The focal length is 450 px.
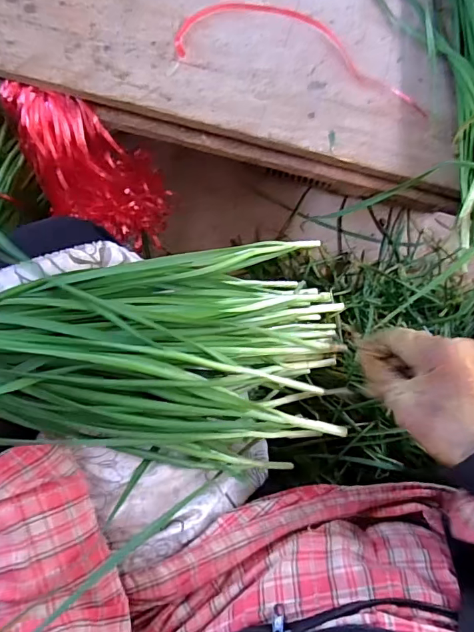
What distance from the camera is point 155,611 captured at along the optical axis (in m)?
0.32

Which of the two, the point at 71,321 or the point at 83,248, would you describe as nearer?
the point at 71,321

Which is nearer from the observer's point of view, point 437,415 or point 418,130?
point 437,415

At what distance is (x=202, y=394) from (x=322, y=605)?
150 mm

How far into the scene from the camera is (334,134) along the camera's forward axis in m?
0.41

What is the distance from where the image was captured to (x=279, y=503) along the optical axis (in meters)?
0.34

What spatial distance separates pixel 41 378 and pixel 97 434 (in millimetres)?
59

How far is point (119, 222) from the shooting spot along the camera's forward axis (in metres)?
0.52

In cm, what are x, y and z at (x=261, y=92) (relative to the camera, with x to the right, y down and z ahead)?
(2.3, -20.9, 42.0)

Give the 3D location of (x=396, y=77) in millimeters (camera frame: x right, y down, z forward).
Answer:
(154, -230, 430)

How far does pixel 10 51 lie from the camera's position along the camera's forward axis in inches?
16.58

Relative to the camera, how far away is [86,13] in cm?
43.6

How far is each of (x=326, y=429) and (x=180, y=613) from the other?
6.34 inches

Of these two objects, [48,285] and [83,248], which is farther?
[83,248]

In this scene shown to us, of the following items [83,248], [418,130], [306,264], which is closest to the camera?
[83,248]

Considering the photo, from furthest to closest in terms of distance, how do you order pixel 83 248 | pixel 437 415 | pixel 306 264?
1. pixel 306 264
2. pixel 83 248
3. pixel 437 415

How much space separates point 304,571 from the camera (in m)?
0.29

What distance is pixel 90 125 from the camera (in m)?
0.44

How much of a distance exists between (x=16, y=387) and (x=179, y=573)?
0.17 m

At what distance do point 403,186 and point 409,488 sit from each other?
0.864 feet

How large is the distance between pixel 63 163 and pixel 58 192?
3.9cm

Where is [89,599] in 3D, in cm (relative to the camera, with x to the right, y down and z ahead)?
(-9.4, 18.0, 28.7)

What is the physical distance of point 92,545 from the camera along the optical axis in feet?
0.97
